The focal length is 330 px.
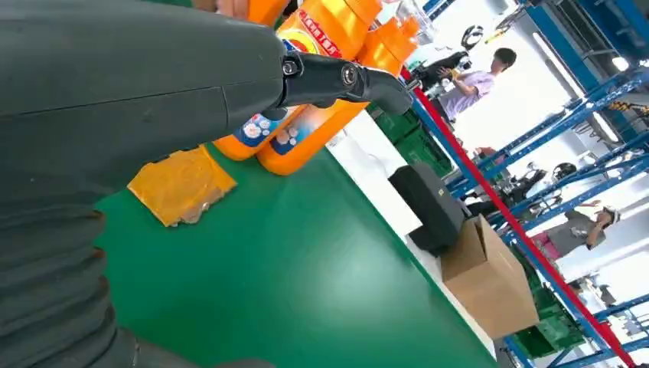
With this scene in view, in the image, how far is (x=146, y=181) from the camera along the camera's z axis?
0.296 metres

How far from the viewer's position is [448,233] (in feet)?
2.432

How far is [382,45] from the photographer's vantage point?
39.4cm

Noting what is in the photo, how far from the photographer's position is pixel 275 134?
42.2 cm
